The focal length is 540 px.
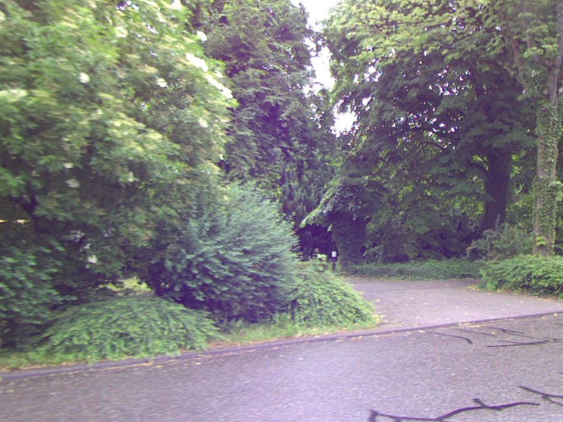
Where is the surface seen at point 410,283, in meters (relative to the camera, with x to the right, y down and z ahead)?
(3.34, 1.82, 14.08)

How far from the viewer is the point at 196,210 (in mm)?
8064

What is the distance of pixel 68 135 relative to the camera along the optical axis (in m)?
5.57

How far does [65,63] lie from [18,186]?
1598 millimetres

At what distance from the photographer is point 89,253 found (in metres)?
6.76

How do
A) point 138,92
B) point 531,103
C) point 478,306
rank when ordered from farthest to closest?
1. point 531,103
2. point 478,306
3. point 138,92

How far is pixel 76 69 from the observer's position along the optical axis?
6296 millimetres

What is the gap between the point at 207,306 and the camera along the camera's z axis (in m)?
7.89

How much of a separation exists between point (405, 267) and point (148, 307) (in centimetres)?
1122

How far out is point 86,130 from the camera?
6348mm

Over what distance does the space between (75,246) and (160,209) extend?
153cm

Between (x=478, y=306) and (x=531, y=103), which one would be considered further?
(x=531, y=103)

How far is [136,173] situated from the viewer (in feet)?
24.1

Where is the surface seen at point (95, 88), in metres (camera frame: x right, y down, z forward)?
(-2.13, -1.36, 6.29)

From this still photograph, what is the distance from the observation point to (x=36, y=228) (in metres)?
7.43

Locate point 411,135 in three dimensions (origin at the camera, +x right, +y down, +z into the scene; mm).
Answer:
(5226, -2925, 21778)

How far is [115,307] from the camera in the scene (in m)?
6.84

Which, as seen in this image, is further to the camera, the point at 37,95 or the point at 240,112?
the point at 240,112

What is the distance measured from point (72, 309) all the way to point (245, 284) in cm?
237

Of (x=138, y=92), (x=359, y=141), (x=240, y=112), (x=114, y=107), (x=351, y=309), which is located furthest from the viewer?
(x=359, y=141)

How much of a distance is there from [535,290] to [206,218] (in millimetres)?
8845

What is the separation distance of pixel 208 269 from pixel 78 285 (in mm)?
2319

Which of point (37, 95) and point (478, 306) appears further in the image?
point (478, 306)
